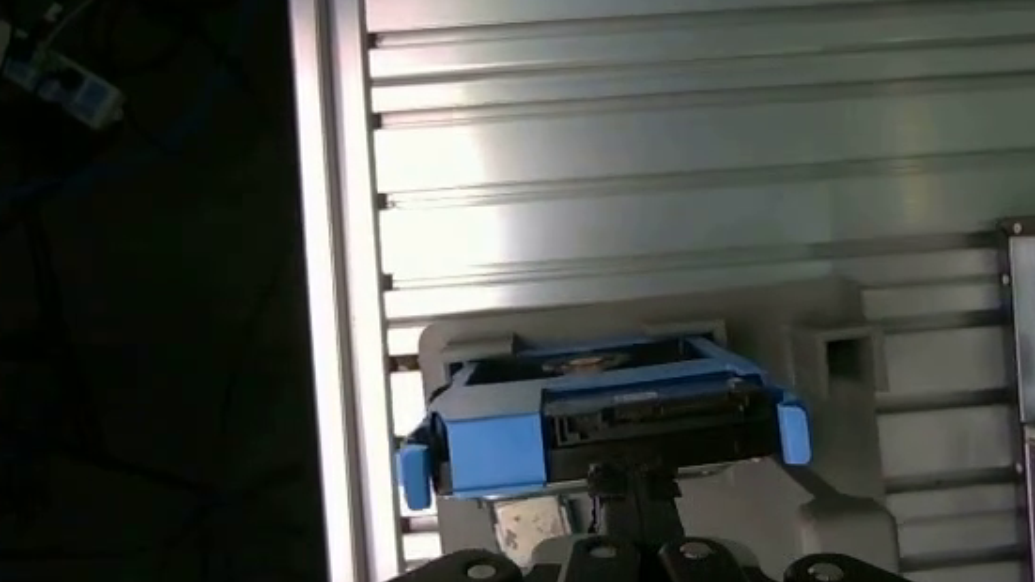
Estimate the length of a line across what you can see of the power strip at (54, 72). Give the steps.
True span ≈ 7.1 cm
Edges: (40, 97), (64, 56)
Span in the image = √((64 − 40)² + (97 − 56)²) = 48 px
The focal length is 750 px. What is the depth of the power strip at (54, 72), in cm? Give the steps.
Depth = focal length × true span / span in the image = 750 × 7.1 / 48 = 110.9 cm
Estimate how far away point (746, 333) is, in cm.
36.1
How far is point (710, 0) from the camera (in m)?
0.369
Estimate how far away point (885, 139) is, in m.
0.369
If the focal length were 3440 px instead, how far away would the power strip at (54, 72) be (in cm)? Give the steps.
Depth = focal length × true span / span in the image = 3440 × 7.1 / 48 = 508.8 cm
